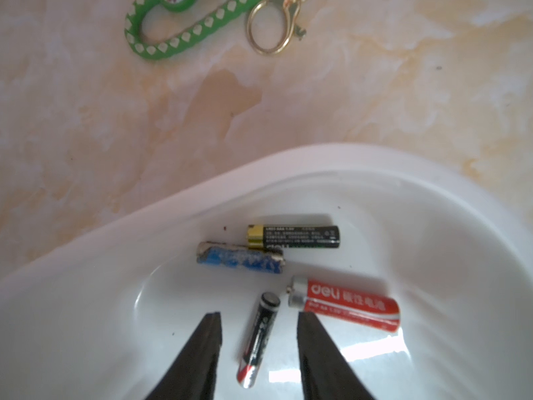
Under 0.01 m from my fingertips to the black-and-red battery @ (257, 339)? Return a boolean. false
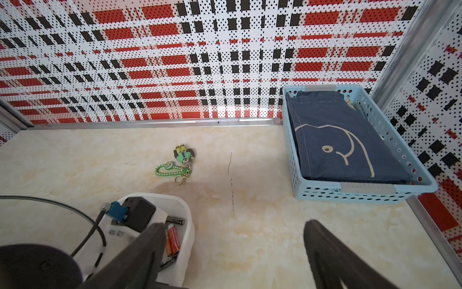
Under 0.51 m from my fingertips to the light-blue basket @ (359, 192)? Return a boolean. true
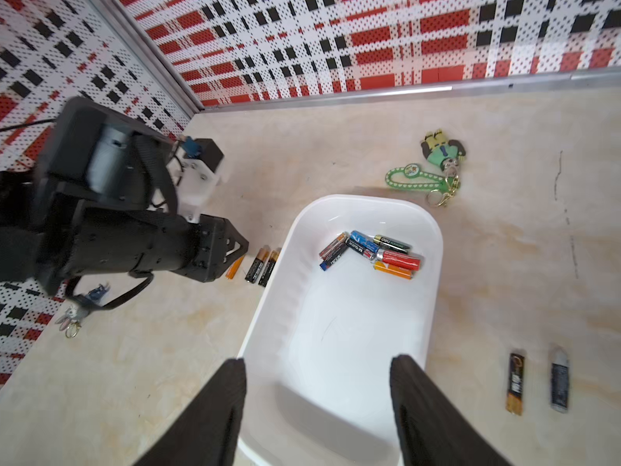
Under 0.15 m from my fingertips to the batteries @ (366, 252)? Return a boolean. false
